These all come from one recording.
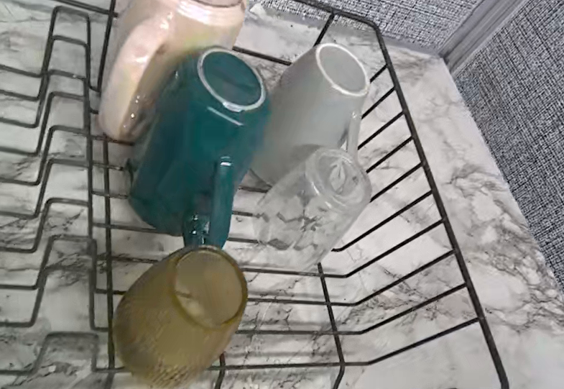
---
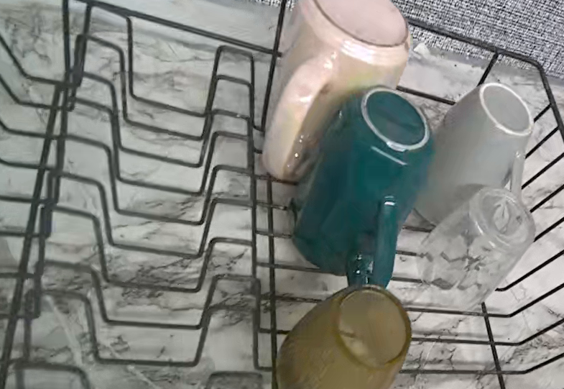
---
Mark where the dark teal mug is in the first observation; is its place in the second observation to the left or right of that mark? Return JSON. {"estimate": "right"}
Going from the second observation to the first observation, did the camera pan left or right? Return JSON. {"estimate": "right"}
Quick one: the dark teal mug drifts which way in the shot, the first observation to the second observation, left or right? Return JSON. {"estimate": "right"}
